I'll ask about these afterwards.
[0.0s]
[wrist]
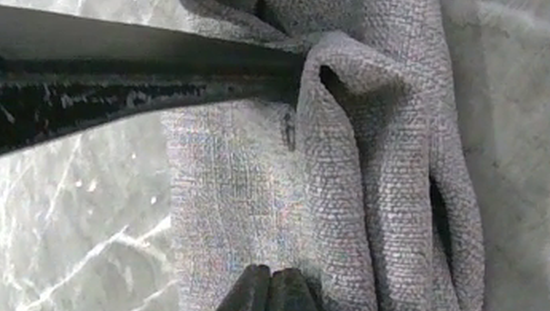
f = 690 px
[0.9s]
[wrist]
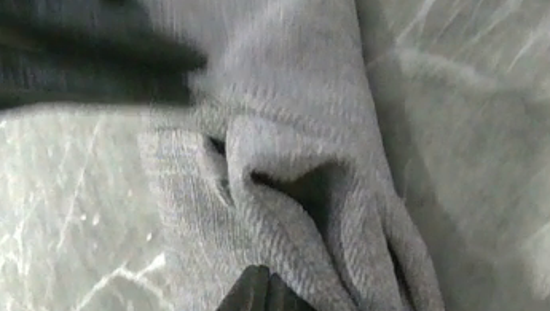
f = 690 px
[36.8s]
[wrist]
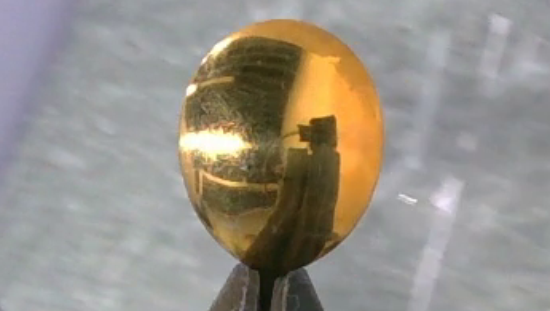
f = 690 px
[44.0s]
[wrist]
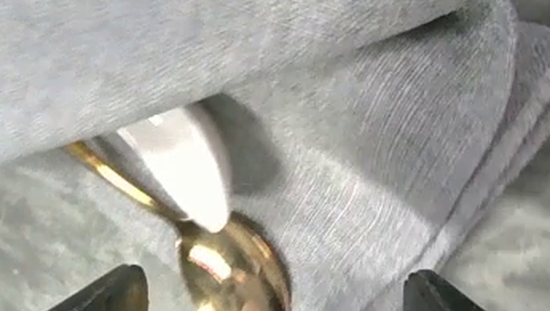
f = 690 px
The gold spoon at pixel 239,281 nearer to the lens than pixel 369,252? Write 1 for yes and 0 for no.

0

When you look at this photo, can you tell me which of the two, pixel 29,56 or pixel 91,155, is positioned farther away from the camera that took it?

Pixel 91,155

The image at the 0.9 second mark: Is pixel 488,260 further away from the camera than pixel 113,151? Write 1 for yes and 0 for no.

0

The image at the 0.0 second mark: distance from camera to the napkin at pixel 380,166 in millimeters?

122 mm

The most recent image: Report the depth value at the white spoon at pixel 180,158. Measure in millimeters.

189 mm

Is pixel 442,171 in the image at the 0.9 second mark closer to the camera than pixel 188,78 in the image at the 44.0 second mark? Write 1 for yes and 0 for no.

1

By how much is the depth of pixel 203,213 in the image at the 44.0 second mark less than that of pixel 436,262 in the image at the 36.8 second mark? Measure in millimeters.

209 mm

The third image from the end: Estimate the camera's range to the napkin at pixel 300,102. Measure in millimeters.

128 mm

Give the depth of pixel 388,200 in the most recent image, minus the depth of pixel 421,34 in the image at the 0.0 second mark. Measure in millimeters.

28 mm

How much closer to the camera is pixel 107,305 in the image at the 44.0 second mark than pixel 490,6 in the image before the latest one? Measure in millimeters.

330 mm

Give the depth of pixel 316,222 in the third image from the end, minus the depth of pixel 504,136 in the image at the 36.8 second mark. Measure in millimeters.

-279 mm

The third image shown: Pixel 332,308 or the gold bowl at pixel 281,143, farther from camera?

Pixel 332,308

